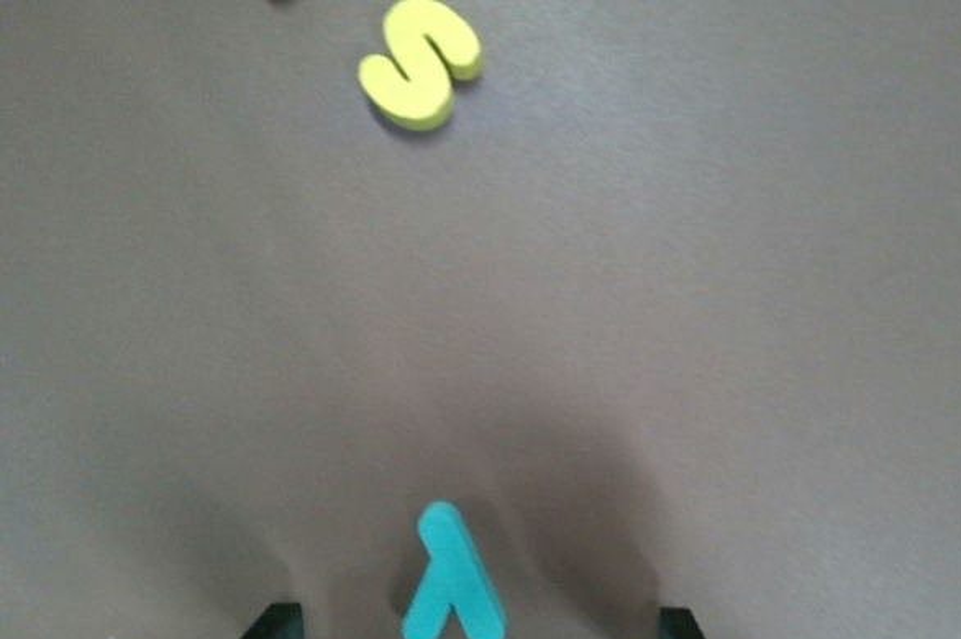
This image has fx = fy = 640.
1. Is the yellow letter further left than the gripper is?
Yes
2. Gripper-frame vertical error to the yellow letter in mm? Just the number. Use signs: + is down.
-138
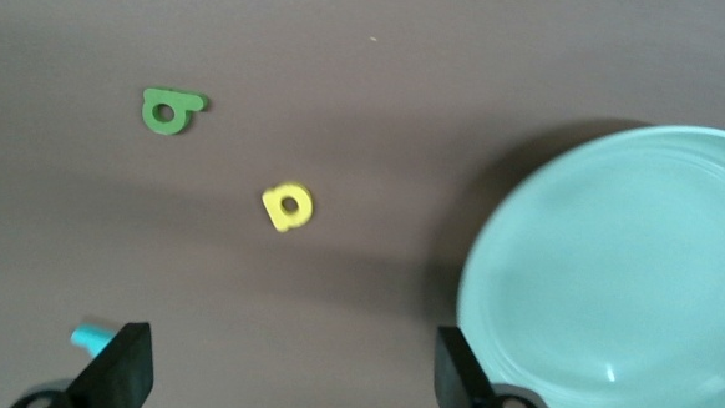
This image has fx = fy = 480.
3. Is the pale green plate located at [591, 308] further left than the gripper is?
No
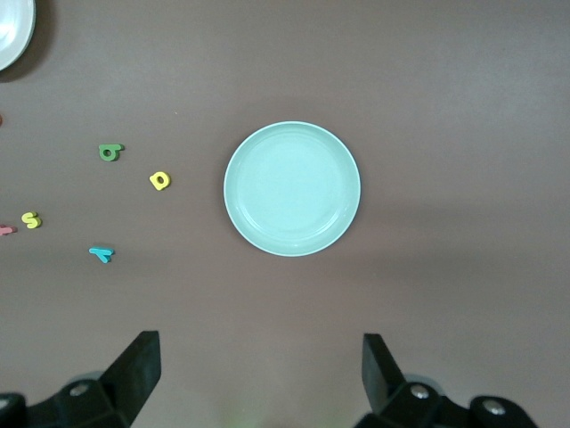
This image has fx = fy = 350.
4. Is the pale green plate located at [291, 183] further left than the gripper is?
No
